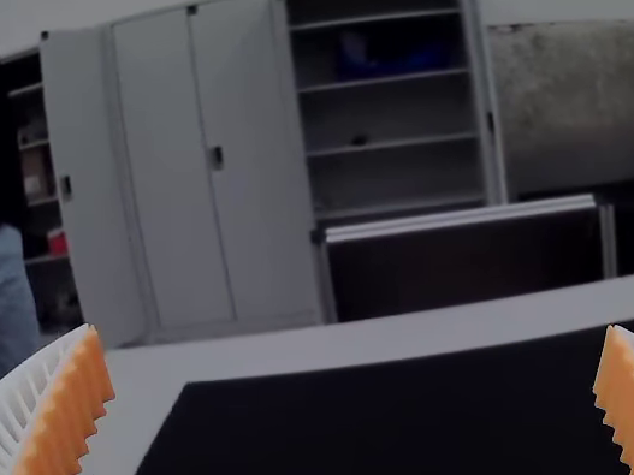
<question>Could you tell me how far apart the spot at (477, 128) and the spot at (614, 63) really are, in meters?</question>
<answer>1.172m</answer>
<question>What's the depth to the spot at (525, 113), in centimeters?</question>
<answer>389.2cm</answer>
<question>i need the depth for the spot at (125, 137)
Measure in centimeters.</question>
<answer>358.6cm</answer>
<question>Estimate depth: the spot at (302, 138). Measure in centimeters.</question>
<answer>348.6cm</answer>
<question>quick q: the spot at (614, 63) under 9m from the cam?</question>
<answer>yes</answer>
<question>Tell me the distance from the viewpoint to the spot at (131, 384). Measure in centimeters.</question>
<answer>97.3cm</answer>
